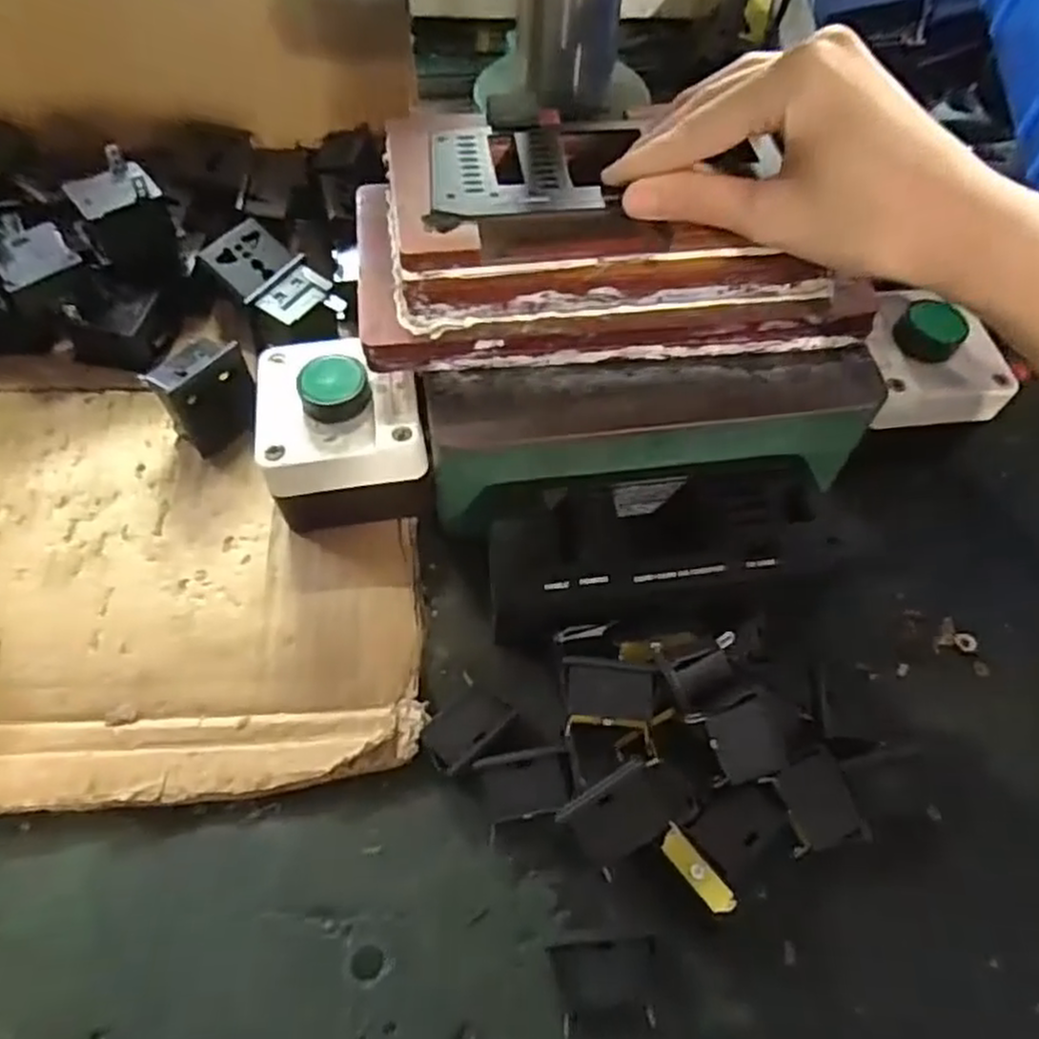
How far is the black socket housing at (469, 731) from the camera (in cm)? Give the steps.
Opposite edges: (434, 765), (501, 699)
Physical size ≈ 3.7 cm
Apparent size = √((501 - 434)² + (765 - 699)²) = 94 px
Focal length ≈ 750 px
Depth = focal length · physical size / apparent size = 750 · 3.7 / 94 = 29.5 cm
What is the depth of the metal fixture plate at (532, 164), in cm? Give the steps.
Opposite edges: (431, 199), (601, 187)
Physical size ≈ 6.9 cm
Apparent size = √((601 - 431)² + (199 - 187)²) = 170 px
Depth = focal length · physical size / apparent size = 750 · 6.9 / 170 = 30.4 cm
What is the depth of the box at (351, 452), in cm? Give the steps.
Opposite edges: (341, 339), (341, 526)
Physical size ≈ 8.4 cm
Apparent size = 526 - 339 = 187 px
Depth = focal length · physical size / apparent size = 750 · 8.4 / 187 = 33.7 cm
